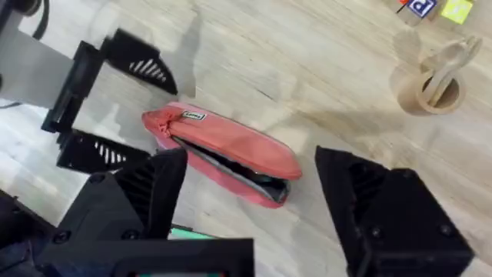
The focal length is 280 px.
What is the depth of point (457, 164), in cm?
40.5
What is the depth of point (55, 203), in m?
0.482
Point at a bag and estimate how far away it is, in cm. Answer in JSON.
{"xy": [243, 158], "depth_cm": 35.3}
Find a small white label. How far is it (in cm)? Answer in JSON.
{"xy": [195, 115], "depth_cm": 40.3}
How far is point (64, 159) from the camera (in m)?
0.299
